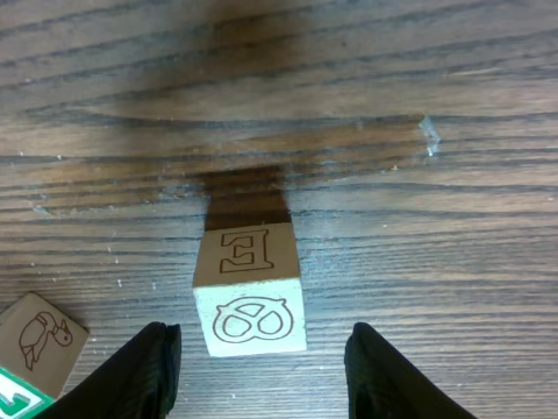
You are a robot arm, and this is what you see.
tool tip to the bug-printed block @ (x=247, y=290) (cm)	1.5
